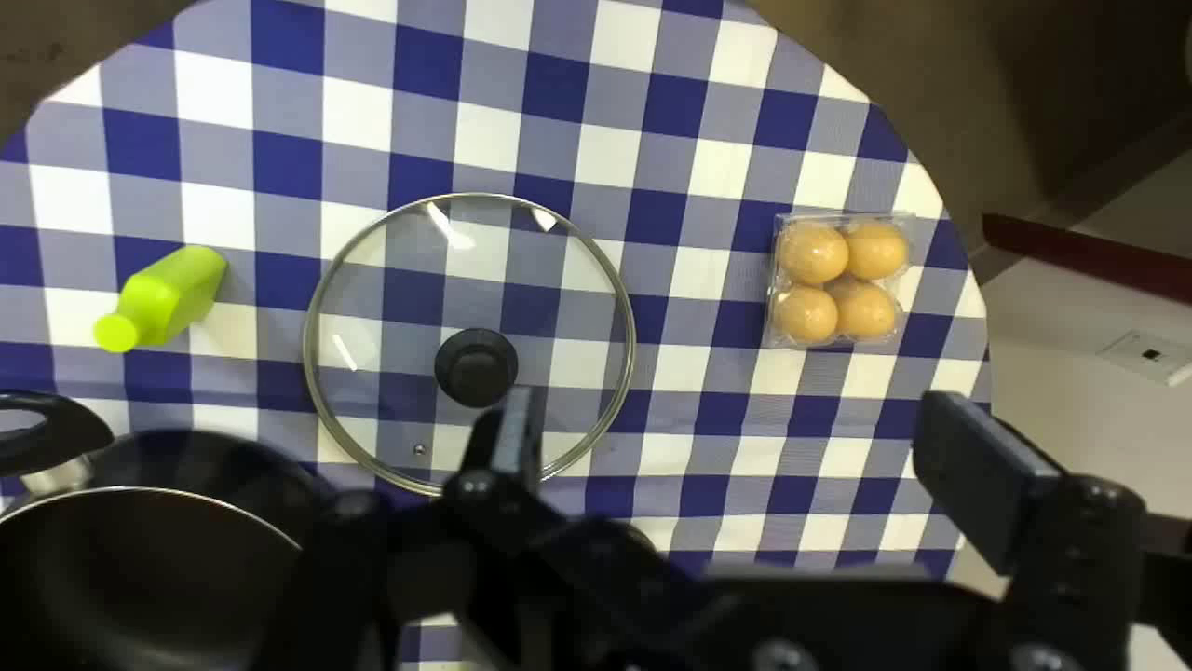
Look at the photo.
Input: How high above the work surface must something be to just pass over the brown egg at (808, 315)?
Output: 66 mm.
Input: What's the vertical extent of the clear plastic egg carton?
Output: 65 mm.
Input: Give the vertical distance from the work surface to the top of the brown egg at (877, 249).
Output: 63 mm.
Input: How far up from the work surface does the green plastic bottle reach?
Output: 120 mm.
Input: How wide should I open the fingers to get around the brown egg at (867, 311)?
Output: 41 mm.
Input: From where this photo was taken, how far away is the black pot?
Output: 543 mm.
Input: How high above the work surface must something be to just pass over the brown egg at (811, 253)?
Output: 63 mm.
